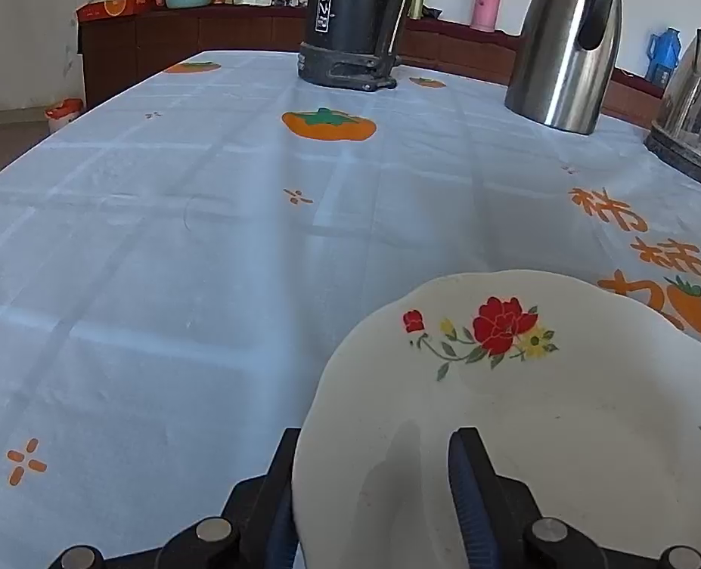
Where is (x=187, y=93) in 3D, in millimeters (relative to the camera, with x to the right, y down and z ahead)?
(-191, -224, 487)

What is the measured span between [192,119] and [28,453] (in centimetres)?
35.2

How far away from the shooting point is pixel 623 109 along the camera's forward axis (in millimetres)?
1927

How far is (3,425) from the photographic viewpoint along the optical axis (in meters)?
0.140

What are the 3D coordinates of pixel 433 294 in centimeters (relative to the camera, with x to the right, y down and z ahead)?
(2.8, 0.3, 15.7)

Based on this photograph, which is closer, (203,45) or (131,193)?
(131,193)

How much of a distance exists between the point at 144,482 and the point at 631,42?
2879 mm

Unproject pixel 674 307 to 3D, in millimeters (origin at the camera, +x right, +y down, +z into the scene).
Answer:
(203, 11, 242)

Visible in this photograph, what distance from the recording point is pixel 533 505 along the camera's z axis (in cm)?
7.9

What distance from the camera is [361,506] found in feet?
0.323

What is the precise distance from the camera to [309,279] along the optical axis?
228mm

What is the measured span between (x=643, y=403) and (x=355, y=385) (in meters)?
0.114

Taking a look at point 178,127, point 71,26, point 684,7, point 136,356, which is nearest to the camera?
point 136,356

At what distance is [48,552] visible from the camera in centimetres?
10.8

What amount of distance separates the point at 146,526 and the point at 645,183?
521 mm

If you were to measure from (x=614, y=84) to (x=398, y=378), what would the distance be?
239.7cm

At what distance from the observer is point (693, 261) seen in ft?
0.980

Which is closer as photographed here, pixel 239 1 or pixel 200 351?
pixel 200 351

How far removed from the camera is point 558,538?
0.218ft

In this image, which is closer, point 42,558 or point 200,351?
point 42,558

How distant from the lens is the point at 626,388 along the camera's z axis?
0.498 ft

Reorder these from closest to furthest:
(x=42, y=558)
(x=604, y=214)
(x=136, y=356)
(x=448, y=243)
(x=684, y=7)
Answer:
(x=42, y=558) < (x=136, y=356) < (x=448, y=243) < (x=604, y=214) < (x=684, y=7)

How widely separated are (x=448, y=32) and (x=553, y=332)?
2.188 meters
